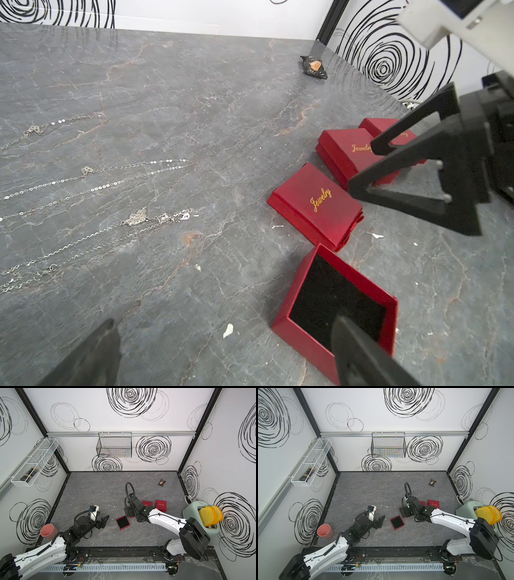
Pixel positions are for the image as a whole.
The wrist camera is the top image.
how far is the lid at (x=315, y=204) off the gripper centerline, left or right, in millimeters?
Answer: 104 right
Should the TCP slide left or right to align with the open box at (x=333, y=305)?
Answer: right
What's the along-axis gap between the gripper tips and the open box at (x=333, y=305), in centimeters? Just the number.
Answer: 8.6
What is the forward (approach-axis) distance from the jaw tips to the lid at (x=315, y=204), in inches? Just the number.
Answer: 7.2
